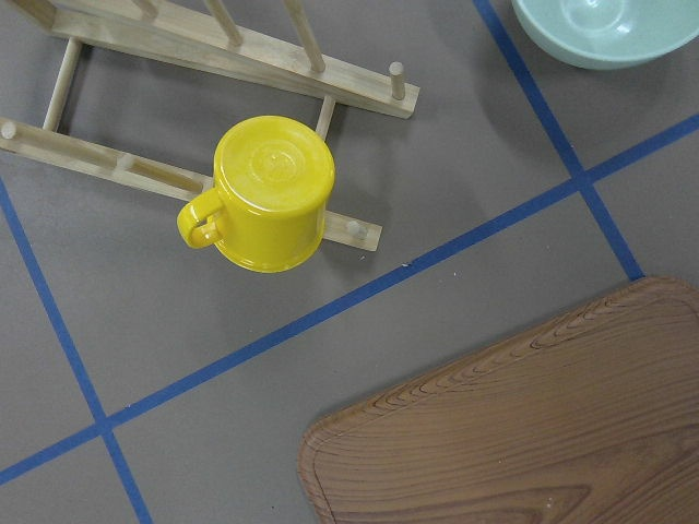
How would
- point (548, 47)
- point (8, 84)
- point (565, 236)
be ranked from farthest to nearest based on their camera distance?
point (8, 84) → point (565, 236) → point (548, 47)

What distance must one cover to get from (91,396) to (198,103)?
0.244 metres

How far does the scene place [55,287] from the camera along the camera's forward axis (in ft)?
1.324

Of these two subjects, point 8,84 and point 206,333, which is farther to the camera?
point 8,84

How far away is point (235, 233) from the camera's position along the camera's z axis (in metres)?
0.291

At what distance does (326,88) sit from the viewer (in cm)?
35.3

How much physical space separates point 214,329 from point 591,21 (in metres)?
0.348

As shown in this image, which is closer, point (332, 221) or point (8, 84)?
point (332, 221)

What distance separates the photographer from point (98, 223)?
15.77 inches

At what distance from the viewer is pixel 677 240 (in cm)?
34.5

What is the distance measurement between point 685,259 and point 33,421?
1.642 feet

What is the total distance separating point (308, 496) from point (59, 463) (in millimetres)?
203

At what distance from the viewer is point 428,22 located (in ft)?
1.220

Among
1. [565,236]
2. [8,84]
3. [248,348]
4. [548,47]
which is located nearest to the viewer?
[548,47]

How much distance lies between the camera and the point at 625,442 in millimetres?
331

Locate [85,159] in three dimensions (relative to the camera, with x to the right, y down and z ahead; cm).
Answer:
(-16.0, -6.3, 30.7)

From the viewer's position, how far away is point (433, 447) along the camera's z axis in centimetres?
34.8

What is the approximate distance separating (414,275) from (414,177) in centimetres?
7.2

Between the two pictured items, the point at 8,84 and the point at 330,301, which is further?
the point at 8,84

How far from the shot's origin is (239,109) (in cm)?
38.8

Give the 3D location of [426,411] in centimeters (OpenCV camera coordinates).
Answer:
(5.3, 10.1, 34.9)

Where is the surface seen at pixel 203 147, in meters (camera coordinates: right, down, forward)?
(-0.112, -0.090, 0.390)

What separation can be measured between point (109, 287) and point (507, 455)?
31.9 centimetres
